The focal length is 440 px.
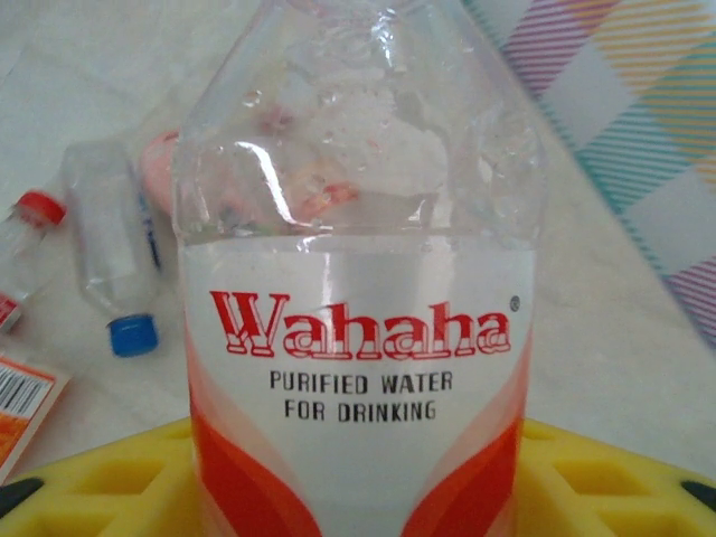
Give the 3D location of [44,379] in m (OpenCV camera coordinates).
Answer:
(-0.191, 0.068, 0.270)

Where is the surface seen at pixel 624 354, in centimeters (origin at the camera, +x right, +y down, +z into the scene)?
(26.5, 8.2, 42.5)

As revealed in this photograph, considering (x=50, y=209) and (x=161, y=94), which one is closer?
(x=50, y=209)

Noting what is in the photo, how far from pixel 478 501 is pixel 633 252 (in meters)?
0.511

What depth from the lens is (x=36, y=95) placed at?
39.9 centimetres

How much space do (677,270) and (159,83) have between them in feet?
1.897

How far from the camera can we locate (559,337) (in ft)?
1.370

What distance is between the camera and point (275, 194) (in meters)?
0.068

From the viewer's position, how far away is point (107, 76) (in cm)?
42.3

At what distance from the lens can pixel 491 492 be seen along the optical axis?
0.059 m

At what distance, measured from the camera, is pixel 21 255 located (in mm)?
344

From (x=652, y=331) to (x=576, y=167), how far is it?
198mm

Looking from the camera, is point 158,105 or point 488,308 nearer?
point 488,308

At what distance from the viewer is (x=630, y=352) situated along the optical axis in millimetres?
427

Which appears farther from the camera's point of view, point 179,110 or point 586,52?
point 586,52

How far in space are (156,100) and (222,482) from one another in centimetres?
44.7

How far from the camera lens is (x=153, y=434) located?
78mm

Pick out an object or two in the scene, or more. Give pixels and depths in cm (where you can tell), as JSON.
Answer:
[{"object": "clear Wahaha bottle", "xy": [358, 336]}, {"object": "blue-capped bottle", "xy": [112, 269], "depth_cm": 30.3}]
